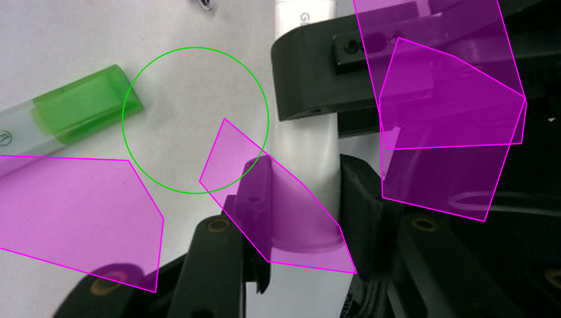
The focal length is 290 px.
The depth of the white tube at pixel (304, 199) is eight centimetres.
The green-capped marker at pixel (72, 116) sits thirteen centimetres from the camera.
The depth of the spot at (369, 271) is seven centimetres.
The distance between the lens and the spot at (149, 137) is fifteen centimetres.
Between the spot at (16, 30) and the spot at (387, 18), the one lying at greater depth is the spot at (16, 30).
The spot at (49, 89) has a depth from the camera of fourteen centimetres.
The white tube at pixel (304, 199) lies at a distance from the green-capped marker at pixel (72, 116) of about twelve centimetres.
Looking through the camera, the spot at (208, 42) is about sixteen centimetres away.
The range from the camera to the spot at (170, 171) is fifteen centimetres.
